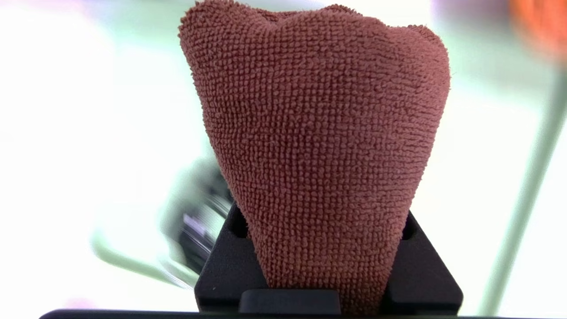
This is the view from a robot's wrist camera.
Input: Which is the more faraway one, the spot at (x=511, y=290) or the brown cloth at (x=319, y=146)? Reply in plain English.
Output: As for the spot at (x=511, y=290) and the brown cloth at (x=319, y=146), the farther away is the spot at (x=511, y=290).
Input: Tell me the distance from the viewpoint to the spot at (x=475, y=243). Reply in plain English.
Output: The range from the camera to the spot at (x=475, y=243) is 22.5 cm.
Input: Depth reading at the spot at (x=503, y=298)? Reply in plain English.
Output: The range from the camera to the spot at (x=503, y=298) is 22.7 cm.
Input: Now find how far the brown cloth at (x=319, y=146) is from the spot at (x=503, y=298). Reply in plain English.
Output: A string stretched from the spot at (x=503, y=298) to the brown cloth at (x=319, y=146) would measure 26.3 cm.
Input: how about the spot at (x=48, y=293), is it farther than 20 cm from the camera
Output: Yep.
